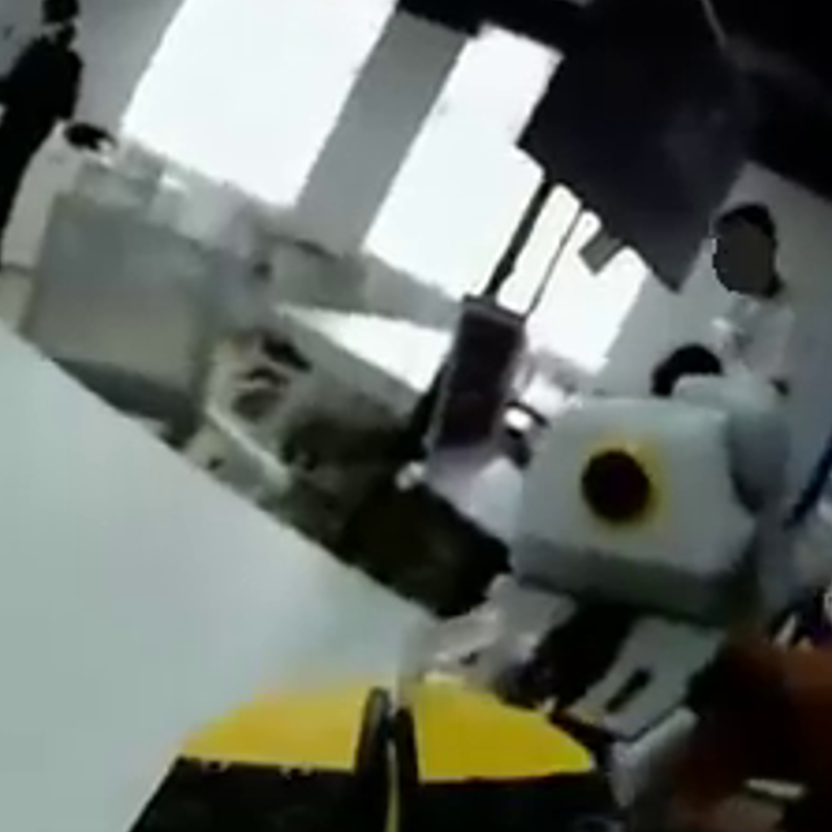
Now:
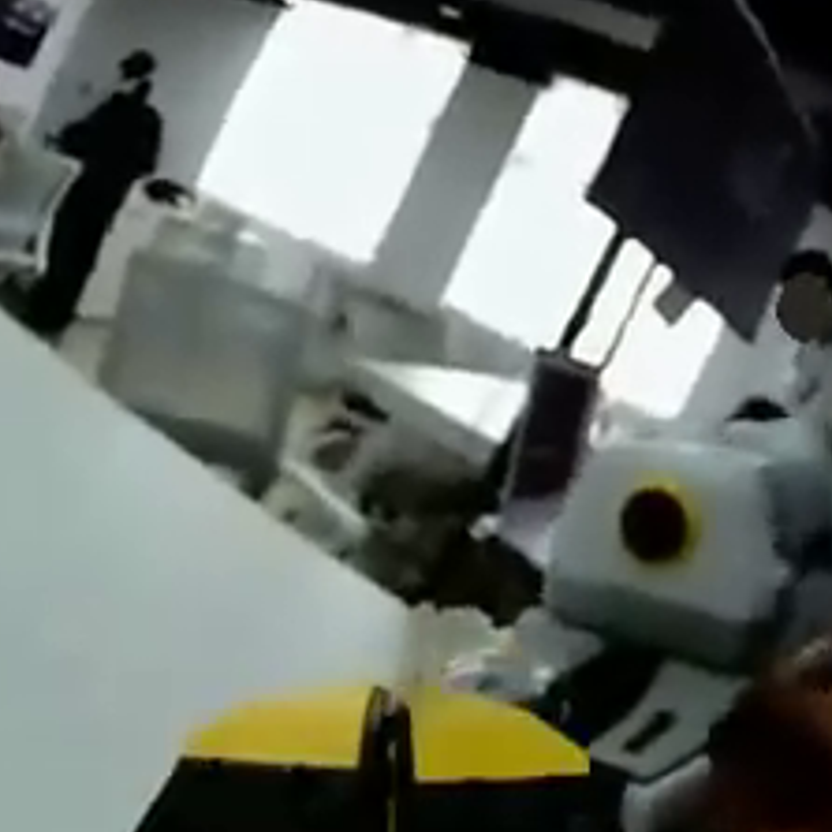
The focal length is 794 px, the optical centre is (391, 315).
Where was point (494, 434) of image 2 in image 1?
[418, 382]
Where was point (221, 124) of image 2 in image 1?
[145, 68]
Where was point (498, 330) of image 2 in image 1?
[417, 276]
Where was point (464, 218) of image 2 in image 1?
[387, 164]
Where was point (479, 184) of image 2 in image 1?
[403, 130]
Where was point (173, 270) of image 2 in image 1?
[95, 216]
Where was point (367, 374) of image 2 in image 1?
[289, 321]
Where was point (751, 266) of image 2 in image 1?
[683, 220]
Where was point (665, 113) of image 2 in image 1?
[599, 69]
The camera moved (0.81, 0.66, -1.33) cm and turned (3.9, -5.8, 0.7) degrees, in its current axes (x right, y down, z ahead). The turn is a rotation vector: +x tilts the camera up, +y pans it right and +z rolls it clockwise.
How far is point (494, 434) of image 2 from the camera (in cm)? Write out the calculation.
Same point in image 1: (418, 382)
Lens distortion: small
With the camera's turn undone = (418, 382) rotated by (-3.9, 5.8, -0.7) degrees = (501, 437)
Parallax in x = 501 - 494 = 7 px, too small to triangulate
Estimated depth ≈ 227.9 cm
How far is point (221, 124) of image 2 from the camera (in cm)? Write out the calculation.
Same point in image 1: (145, 68)
Lens distortion: too large to triangulate
Estimated depth ≈ 560.3 cm
